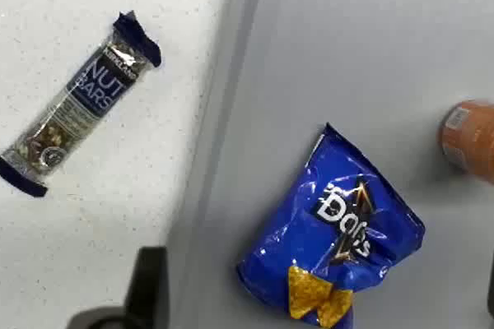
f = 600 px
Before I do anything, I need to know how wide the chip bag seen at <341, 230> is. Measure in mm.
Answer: 97 mm.
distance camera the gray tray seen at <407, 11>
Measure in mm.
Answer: 453 mm.
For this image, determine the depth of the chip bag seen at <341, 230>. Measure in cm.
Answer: 44.9 cm.
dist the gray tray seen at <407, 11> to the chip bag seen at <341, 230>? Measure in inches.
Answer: 6.8 in.
